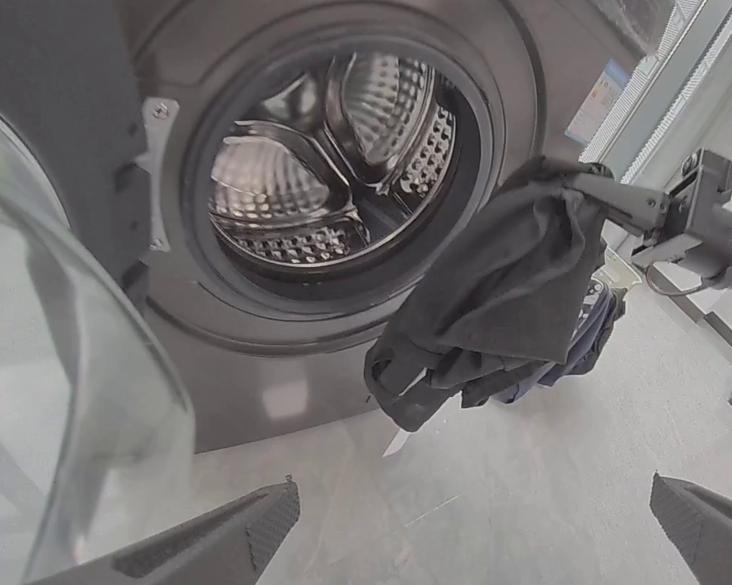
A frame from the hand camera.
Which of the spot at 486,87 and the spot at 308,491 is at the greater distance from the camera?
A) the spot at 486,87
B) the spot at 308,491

B

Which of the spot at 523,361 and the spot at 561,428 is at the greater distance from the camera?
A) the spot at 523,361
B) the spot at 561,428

B

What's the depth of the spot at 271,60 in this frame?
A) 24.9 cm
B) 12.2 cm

A

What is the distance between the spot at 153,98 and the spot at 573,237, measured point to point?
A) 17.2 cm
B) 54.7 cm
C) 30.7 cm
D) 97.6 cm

C

